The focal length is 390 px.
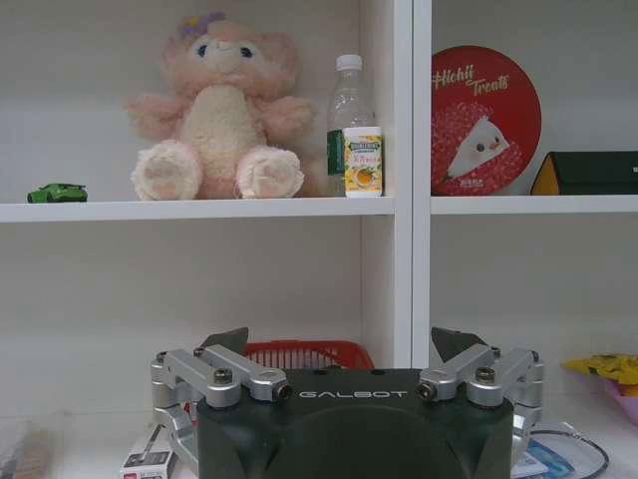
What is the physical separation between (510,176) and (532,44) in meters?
0.238

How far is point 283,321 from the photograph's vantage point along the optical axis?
0.651m

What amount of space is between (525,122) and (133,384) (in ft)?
2.420

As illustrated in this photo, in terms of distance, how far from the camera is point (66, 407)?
648 millimetres

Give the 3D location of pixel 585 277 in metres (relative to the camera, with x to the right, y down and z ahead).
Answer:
(0.455, 0.056, 0.668)

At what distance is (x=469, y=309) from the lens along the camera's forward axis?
665 mm

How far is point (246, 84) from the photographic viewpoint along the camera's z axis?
513 mm

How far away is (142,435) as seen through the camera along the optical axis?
0.545 meters

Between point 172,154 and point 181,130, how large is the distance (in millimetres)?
117

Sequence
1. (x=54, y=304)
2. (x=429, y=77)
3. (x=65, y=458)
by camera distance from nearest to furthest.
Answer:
1. (x=429, y=77)
2. (x=65, y=458)
3. (x=54, y=304)

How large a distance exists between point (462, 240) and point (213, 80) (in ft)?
1.479

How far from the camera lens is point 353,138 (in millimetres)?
438

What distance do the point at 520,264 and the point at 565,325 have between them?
0.452 feet

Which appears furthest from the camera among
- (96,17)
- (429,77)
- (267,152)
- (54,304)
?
(54,304)

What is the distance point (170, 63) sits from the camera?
0.535 metres

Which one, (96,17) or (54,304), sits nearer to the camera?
(96,17)

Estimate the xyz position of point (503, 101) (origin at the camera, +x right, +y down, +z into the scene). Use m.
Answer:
(0.263, -0.206, 0.558)

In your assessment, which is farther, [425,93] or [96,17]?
[96,17]

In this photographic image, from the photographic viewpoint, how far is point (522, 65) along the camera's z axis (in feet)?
2.059

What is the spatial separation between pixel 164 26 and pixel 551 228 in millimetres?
700

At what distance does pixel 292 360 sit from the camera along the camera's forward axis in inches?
25.27

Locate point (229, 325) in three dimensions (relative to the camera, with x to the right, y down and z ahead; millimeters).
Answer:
(-149, 133, 648)
